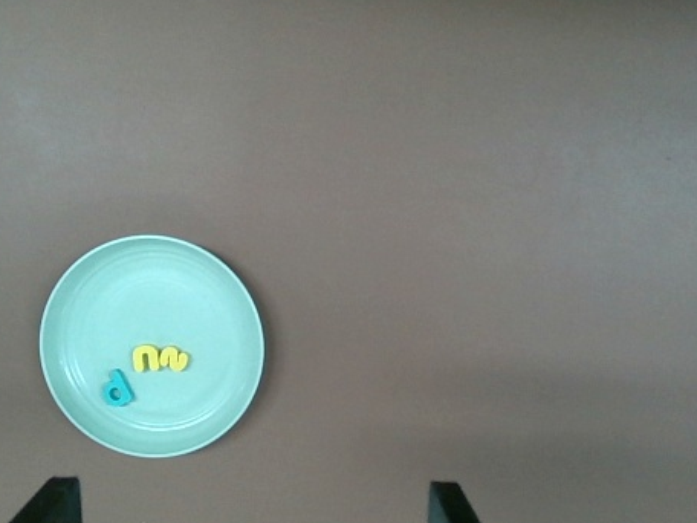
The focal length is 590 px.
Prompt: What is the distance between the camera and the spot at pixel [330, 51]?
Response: Around 524 mm.

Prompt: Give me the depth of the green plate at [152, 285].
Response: Around 520 mm.

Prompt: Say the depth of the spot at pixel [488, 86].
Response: Around 534 mm.

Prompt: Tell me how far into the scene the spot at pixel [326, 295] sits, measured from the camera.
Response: Around 535 mm.

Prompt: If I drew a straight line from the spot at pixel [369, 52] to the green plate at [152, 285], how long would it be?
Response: Around 282 mm.

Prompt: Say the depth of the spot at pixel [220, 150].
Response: Around 522 mm.

